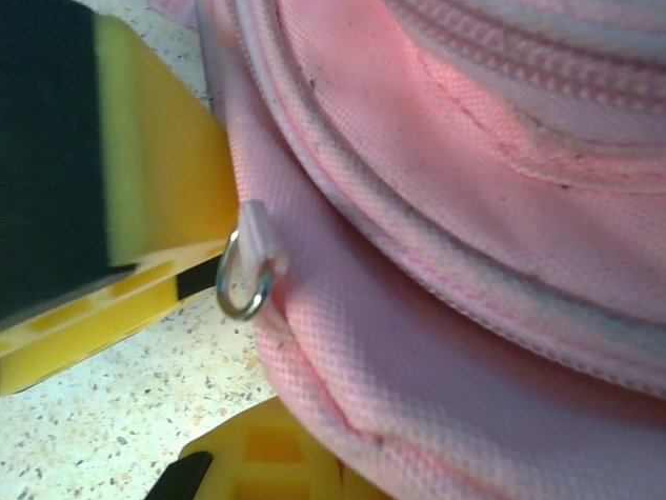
[request] What depth would a depth sensor at the camera report for the point at 196,87, in cm? Just the number.
[reply] 18.8
[request] Determine whether the point at 369,200 is positioned at a distance of less than 4 centimeters from the camera. (Y/N)
[reply] N
[request] distance camera the point at 596,350
Measure in cm. Just the number.
[reply] 6.3
